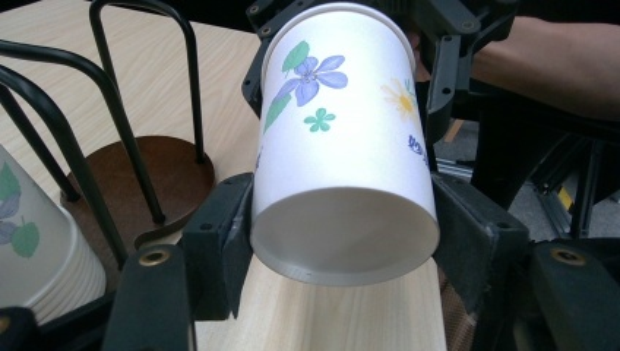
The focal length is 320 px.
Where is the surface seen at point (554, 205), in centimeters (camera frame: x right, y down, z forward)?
(103.6, 12.6, 133.4)

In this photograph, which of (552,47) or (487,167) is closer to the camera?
(552,47)

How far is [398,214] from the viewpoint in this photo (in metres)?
0.071

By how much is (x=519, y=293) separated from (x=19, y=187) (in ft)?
0.539

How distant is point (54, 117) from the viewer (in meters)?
0.120

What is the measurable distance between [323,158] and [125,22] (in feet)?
1.793

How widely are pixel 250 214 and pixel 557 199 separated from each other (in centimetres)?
168.2

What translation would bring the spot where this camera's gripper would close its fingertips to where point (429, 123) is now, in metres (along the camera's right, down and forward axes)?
(0.036, -0.027, 0.007)

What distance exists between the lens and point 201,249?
6.6cm

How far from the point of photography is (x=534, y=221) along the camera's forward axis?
1280 millimetres

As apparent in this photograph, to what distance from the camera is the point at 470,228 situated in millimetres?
69

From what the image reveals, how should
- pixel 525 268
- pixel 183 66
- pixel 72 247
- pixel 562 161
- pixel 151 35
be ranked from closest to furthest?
pixel 525 268 < pixel 72 247 < pixel 183 66 < pixel 151 35 < pixel 562 161

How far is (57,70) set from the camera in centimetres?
35.9

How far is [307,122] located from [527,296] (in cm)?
5.9

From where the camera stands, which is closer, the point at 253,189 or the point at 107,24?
the point at 253,189

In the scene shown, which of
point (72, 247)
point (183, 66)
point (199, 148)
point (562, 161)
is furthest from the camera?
point (562, 161)

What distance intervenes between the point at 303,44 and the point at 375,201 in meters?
0.057

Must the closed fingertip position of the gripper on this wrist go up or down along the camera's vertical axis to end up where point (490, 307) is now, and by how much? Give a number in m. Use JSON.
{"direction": "down", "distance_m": 0.021}

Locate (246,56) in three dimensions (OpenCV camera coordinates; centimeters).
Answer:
(-9.0, -16.9, 44.7)

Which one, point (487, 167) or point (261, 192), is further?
point (487, 167)

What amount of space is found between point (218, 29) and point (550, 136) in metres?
0.487

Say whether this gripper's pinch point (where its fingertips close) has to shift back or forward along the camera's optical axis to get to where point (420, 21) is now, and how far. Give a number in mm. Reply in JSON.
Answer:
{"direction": "forward", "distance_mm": 37}

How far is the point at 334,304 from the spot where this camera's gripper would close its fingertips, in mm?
116

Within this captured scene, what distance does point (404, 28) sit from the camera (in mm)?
166

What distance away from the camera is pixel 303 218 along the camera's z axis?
0.239ft

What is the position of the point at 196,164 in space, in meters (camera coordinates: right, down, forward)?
(-0.094, -0.009, 0.263)

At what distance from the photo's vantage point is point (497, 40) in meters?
0.144
